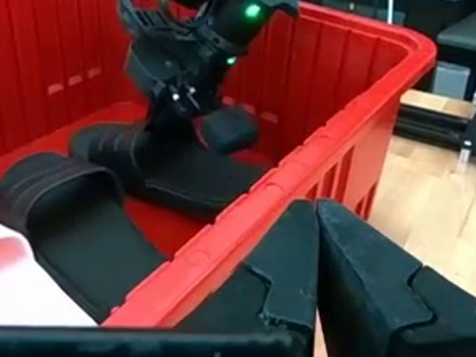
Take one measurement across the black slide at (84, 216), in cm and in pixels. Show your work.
Real size ≈ 10.3 cm
Edge pixels: (39, 261), (118, 185)
Size in pixels = sqrt((118 - 39)^2 + (261 - 185)^2) = 110 px
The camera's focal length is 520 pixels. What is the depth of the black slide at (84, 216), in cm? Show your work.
Depth = focal length * real size / size in pixels = 520 * 10.3 / 110 = 48.7 cm
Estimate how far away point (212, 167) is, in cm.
58.1
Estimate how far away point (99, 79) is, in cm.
72.3
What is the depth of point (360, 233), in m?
0.087
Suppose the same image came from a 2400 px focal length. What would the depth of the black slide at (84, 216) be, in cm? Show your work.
Depth = focal length * real size / size in pixels = 2400 * 10.3 / 110 = 224.7 cm
